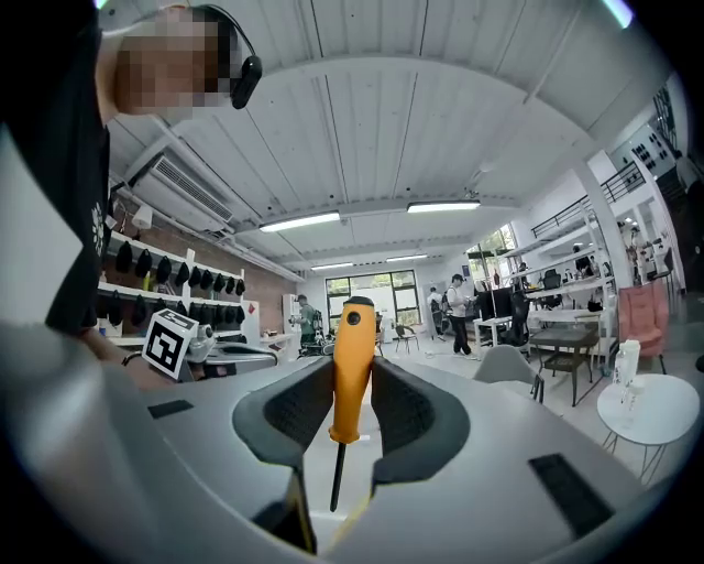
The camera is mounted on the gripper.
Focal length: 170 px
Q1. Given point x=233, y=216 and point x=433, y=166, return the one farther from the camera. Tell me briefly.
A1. Probably point x=233, y=216.

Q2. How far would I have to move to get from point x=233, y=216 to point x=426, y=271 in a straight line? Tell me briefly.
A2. Somewhere around 16.7 feet.

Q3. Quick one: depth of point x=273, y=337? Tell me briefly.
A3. 12.6 feet, roughly.

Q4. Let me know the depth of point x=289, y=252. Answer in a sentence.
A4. I'd say 14.8 feet.

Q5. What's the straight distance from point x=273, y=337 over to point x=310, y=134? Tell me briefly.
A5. Best guess: 13.6 feet.

